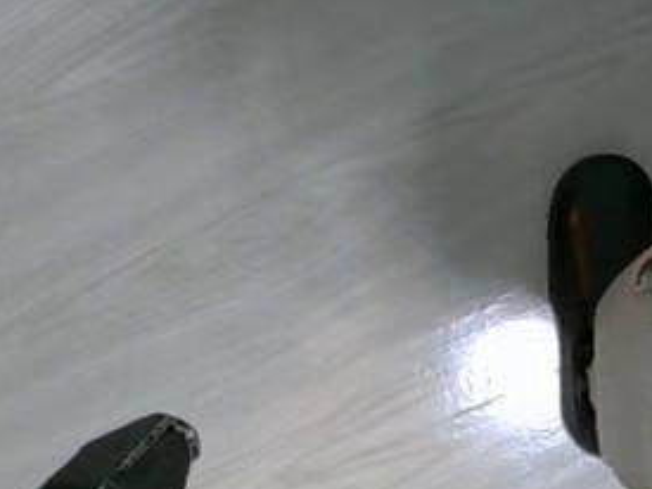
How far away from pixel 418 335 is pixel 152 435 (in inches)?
21.48

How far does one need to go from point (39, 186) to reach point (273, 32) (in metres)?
0.180

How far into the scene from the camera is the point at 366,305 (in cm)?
63.0

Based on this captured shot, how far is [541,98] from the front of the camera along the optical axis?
23.05 inches

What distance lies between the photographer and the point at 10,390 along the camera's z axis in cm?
66.9

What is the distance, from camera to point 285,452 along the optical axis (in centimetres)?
65.0

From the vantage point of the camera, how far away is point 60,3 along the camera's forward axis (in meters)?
0.640

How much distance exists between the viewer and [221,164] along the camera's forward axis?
622 millimetres

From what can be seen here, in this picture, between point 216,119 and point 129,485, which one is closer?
point 129,485

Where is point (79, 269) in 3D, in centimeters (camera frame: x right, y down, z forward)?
(-15.8, 1.7, 64.5)

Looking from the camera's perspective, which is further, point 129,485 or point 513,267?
point 513,267

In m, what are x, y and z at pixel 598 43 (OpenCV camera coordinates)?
(0.162, -0.119, 0.578)

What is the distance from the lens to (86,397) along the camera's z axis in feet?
2.158

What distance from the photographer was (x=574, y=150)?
23.10 inches

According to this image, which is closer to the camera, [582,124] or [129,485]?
[129,485]

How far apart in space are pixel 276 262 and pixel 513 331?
162 millimetres

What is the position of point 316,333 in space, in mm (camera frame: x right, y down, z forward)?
(-6, 59, 638)

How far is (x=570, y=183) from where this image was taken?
58.3cm

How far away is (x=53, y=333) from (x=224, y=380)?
0.116 m

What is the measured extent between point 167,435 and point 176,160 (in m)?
0.535

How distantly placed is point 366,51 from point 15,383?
321mm
